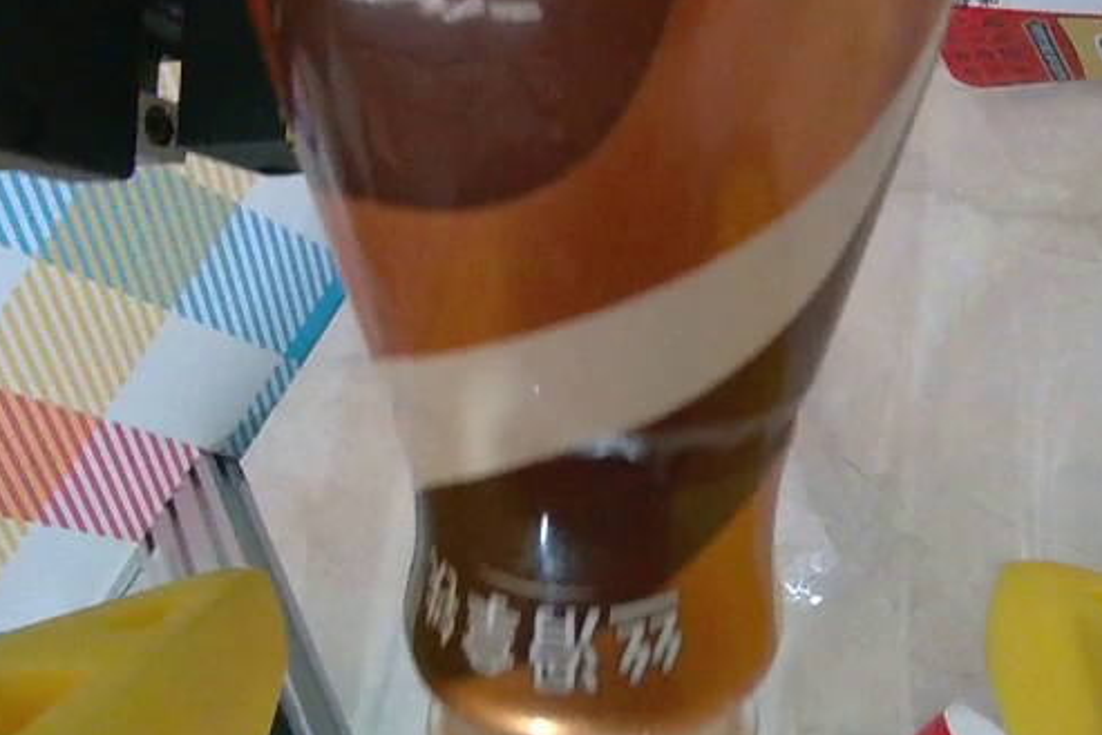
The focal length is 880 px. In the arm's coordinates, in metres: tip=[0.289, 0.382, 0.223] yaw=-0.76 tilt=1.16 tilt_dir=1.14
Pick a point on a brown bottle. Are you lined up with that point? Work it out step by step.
Brown bottle: pixel (600, 3)
Spot straight below the gripper: (631, 611)
Error right in the picture ≈ 0.037 m (measured parallel to the ground, though from here the point appears left of the landing spot)
Error up in the picture ≈ 0.020 m
Picture right, in the arm's axes = (cos(yaw), sin(yaw)) = (cos(-0.76), sin(-0.76)) = (0.725, -0.689)
Picture up, in the arm's axes = (-sin(yaw), cos(yaw)) = (0.689, 0.725)
Move = error right × picture right + error up × picture up = 0.037 × (0.725, -0.689) + 0.020 × (0.689, 0.725) = (0.041, -0.011) m
Target = tip + move = (0.289, 0.382) + (0.041, -0.011) = (0.330, 0.371) m
Distance to move = √(0.041² + (-0.011)²) = 0.042 m
Lined up (within 0.02 m)? 0.042 ≥ 0.02, so no
